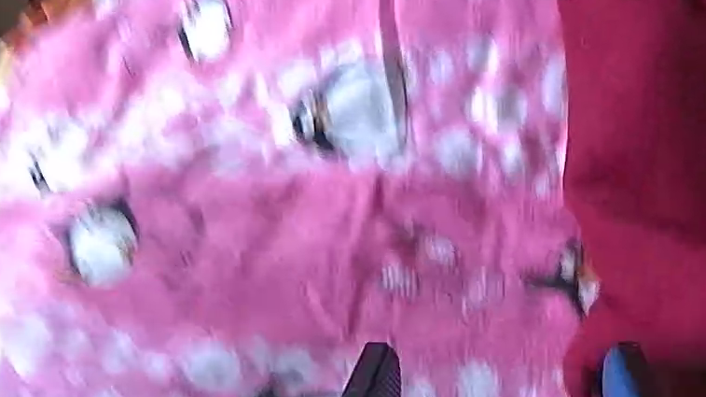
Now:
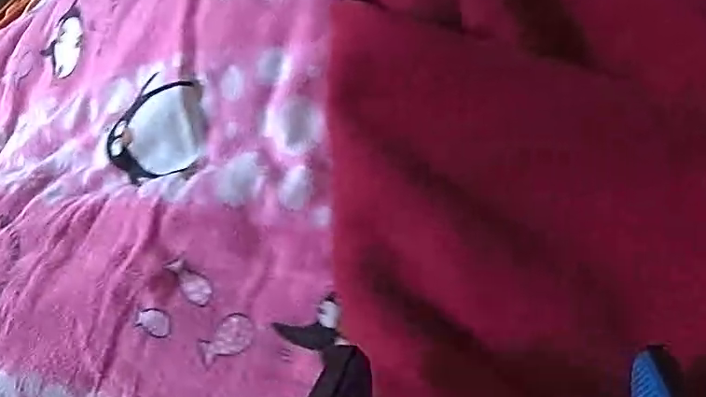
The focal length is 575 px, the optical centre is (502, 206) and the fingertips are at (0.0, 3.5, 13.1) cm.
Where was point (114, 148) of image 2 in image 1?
[304, 125]
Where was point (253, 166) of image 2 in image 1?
[468, 143]
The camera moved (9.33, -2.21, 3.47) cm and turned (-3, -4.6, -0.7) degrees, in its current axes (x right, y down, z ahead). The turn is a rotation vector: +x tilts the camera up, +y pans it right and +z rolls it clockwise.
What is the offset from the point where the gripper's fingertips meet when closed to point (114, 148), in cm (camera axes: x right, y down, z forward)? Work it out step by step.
In image 1: (304, 125)
Lens distortion: too large to triangulate
Depth ≈ 19.3 cm
Right of the camera ≈ -15.7 cm
Down from the camera ≈ -2.4 cm
From the fingertips = (right, down, depth) − fingertips = (-15.7, -2.4, 19.3) − (0.0, 3.5, 13.1) = (-15.7, -5.9, 6.2) cm
Is that point where the fingertips would close? no
